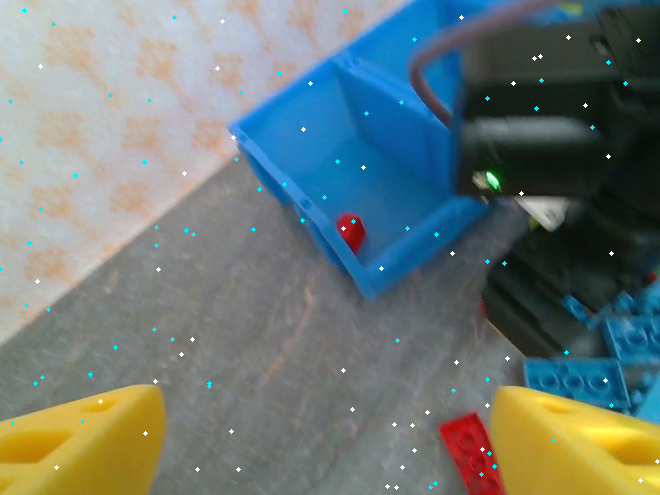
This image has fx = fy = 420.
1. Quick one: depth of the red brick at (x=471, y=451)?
around 30.6 cm
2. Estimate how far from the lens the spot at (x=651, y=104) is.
around 14.6 cm
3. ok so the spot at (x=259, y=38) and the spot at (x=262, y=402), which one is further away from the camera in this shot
the spot at (x=259, y=38)
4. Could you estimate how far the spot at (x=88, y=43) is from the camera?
around 46.6 cm
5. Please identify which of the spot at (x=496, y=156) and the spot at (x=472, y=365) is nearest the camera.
the spot at (x=496, y=156)
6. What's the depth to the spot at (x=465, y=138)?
around 16.8 cm
